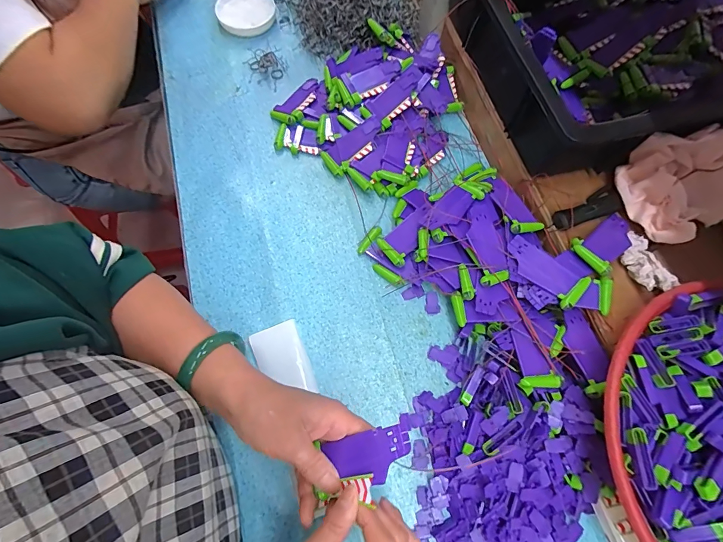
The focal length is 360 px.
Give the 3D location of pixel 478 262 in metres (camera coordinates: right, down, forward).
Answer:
(0.130, -0.009, 0.405)

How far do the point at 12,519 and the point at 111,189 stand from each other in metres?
0.700

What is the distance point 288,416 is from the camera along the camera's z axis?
282 mm

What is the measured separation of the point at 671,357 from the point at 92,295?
53.7cm

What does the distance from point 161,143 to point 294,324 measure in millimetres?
474

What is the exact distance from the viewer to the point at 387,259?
44.8 centimetres

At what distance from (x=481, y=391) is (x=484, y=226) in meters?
0.183

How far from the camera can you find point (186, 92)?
1.768 feet

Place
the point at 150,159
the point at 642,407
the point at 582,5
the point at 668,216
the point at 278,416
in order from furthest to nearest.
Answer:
the point at 150,159 → the point at 582,5 → the point at 668,216 → the point at 642,407 → the point at 278,416

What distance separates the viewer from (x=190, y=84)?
0.544 metres

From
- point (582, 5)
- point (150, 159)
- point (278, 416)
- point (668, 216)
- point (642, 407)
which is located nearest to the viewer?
point (278, 416)

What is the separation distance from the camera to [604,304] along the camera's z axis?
0.380 metres

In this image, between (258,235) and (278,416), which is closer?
(278,416)

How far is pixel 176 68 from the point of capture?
0.553 metres

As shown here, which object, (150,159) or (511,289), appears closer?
(511,289)

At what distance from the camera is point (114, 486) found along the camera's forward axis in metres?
0.198

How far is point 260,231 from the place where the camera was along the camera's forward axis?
1.524 feet

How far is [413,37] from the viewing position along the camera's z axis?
1.922ft

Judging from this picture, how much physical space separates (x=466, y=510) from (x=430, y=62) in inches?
21.94

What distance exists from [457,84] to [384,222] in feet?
0.801

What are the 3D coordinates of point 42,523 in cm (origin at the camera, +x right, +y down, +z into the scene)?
(-14.4, 11.4, 16.4)

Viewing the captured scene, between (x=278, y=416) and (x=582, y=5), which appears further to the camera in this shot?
(x=582, y=5)

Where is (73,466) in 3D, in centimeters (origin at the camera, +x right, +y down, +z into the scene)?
(-15.0, 10.2, 18.9)
